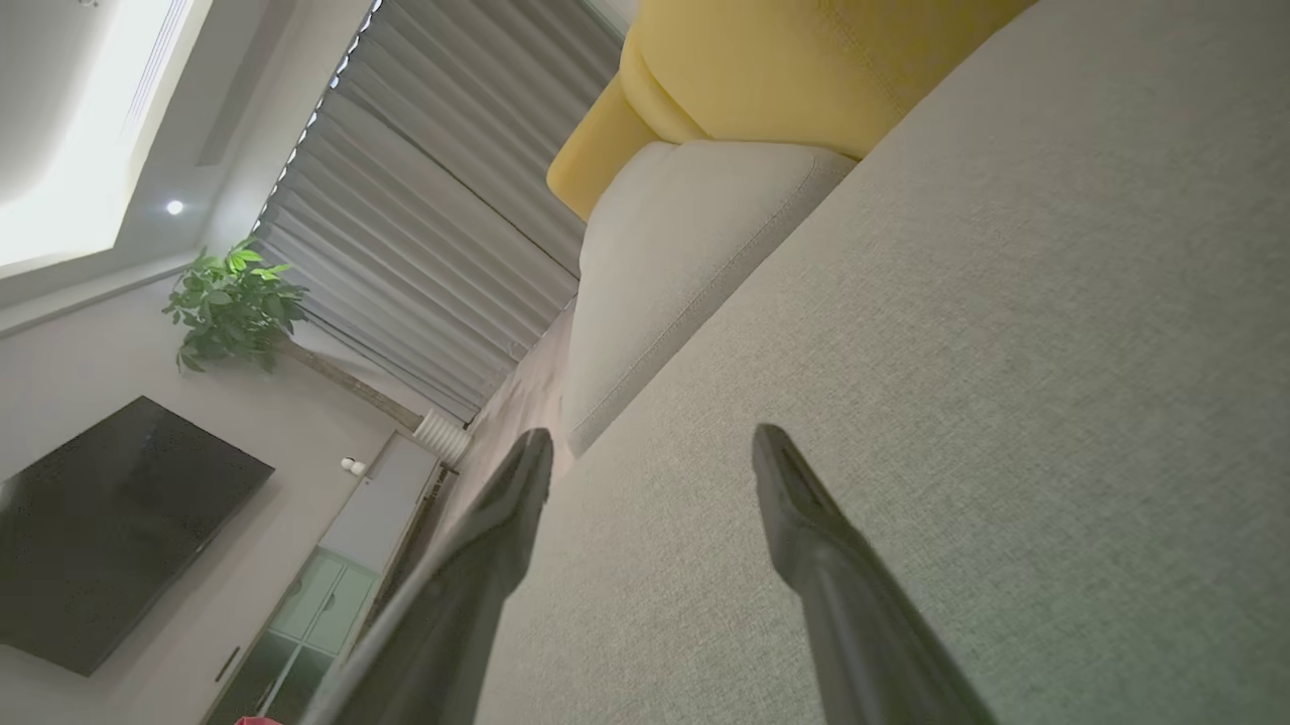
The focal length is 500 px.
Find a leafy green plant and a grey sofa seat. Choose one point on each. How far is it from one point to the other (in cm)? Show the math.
Leafy green plant: pixel (235, 303), depth ≈ 288.1 cm
Grey sofa seat: pixel (1005, 330), depth ≈ 19.4 cm
Offset in the image plane ≈ 263.9 cm
Depth offset = 288.1 − 19.4 = 268.7 cm
Straight-line distance = √(offset in the image plane² + depth offset²) = √(263.9² + 268.7²) = 376.6 cm
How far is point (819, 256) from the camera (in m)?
0.35
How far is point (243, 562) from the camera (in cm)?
232.8
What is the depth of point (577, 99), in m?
3.32
